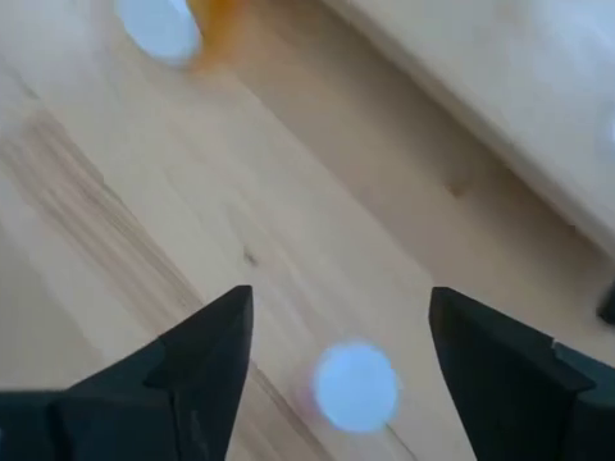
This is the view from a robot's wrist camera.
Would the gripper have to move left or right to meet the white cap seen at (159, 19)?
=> left
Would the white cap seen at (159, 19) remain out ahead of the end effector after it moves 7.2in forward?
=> no
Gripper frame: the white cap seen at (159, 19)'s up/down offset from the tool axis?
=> up by 3.2in
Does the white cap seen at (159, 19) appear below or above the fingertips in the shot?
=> above
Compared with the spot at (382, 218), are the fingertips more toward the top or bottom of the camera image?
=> bottom
